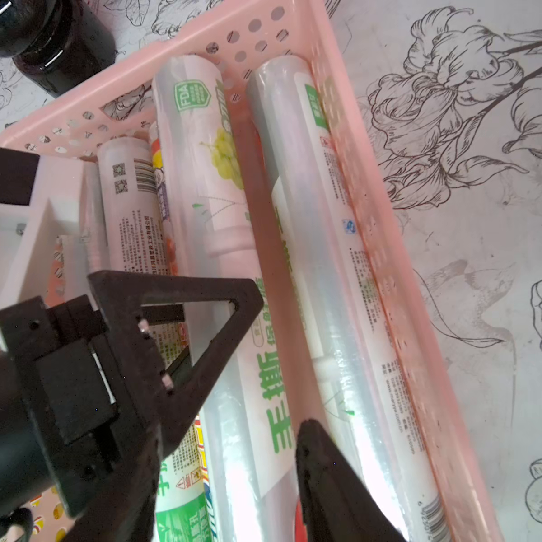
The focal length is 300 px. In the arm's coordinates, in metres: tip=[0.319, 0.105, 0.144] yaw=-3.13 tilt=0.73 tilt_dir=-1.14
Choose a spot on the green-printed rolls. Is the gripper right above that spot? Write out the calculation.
Green-printed rolls: pixel (270, 375)
Spot straight below the gripper: (274, 399)
Error right in the image ≈ -0.001 m
Error up in the image ≈ 0.010 m
Image right, in the arm's axes = (cos(yaw), sin(yaw)) = (cos(-3.13), sin(-3.13)) = (-1.000, -0.012)
Image up, in the arm's axes = (-sin(yaw), cos(yaw)) = (0.012, -1.000)
Move = error right × image right + error up × image up = -0.001 × (-1.000, -0.012) + 0.010 × (0.012, -1.000) = (0.001, -0.010) m
Goal = tip + move = (0.319, 0.105) + (0.001, -0.010) = (0.320, 0.095) m
Length of the move = √(0.001² + (-0.010)²) = 0.010 m
Lined up (within 0.02 m)? 0.010 < 0.02, so yes
